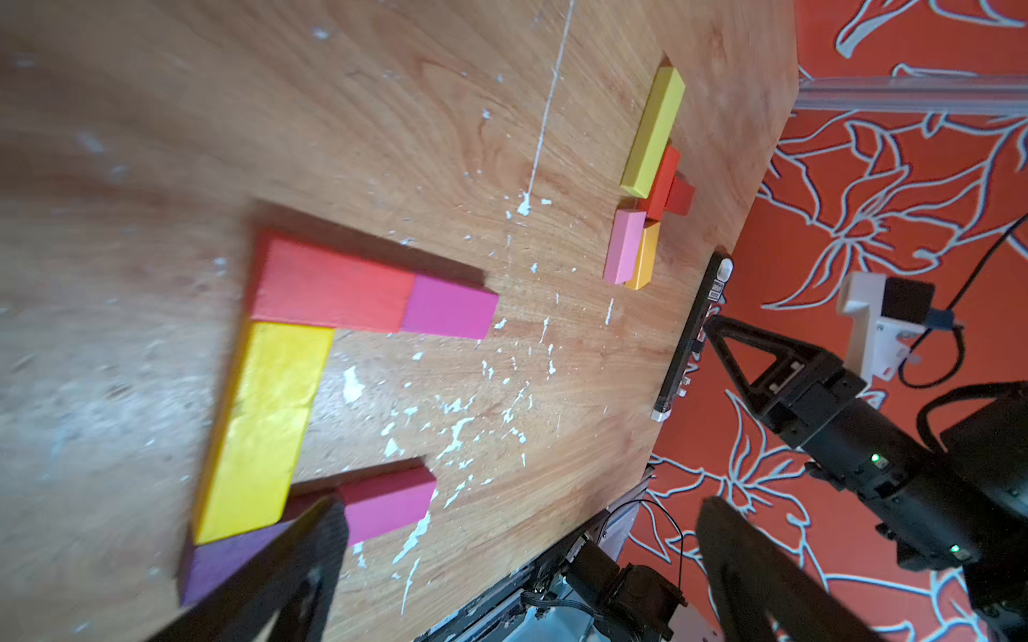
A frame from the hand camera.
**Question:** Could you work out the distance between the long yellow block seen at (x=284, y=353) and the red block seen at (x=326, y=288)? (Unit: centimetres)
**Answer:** 2.9cm

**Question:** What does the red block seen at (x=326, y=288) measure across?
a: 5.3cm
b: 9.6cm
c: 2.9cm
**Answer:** c: 2.9cm

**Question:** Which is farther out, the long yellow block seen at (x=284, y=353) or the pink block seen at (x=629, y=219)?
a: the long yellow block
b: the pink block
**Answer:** b: the pink block

